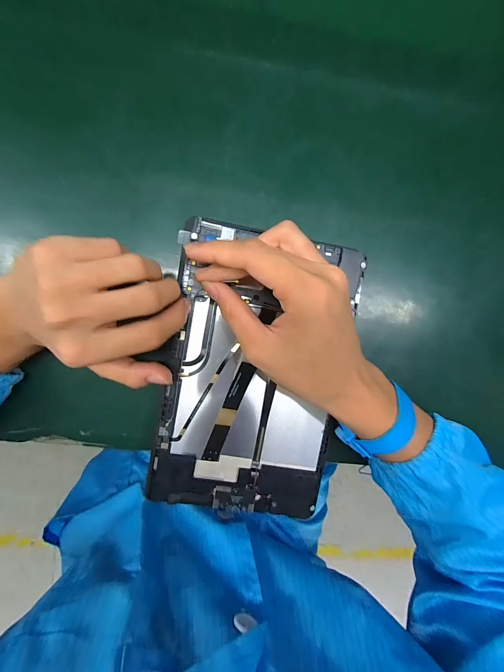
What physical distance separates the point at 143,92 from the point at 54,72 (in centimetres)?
7.0

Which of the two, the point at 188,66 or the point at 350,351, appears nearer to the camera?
the point at 350,351

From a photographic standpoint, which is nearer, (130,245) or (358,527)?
(130,245)

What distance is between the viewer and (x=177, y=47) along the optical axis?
25.0 centimetres

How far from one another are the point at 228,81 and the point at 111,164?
0.12m

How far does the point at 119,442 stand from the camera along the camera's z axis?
279 millimetres

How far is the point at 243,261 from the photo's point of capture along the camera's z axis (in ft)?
0.61

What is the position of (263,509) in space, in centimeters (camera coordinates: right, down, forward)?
(1.0, 15.5, 26.9)

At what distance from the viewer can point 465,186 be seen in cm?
28.5

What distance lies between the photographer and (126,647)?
0.637 feet

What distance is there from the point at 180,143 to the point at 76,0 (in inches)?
5.08

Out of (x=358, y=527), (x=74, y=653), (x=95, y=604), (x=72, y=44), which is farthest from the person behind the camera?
(x=358, y=527)

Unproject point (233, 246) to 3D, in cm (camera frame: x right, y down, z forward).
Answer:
(-1.2, -5.5, 18.7)

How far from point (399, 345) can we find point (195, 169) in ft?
0.82

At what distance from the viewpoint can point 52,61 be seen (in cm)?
24.1

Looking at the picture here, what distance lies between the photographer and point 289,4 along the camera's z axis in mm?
259

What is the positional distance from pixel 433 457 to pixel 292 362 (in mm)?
137

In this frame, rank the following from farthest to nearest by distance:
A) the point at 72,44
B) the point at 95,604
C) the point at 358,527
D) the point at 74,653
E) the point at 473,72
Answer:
1. the point at 358,527
2. the point at 473,72
3. the point at 72,44
4. the point at 95,604
5. the point at 74,653

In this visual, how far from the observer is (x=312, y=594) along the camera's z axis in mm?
253

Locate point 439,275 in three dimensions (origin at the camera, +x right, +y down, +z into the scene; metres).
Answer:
(0.182, -0.059, 0.293)

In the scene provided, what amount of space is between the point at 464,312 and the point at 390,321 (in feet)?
0.24

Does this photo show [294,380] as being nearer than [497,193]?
Yes

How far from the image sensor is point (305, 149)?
0.887 feet
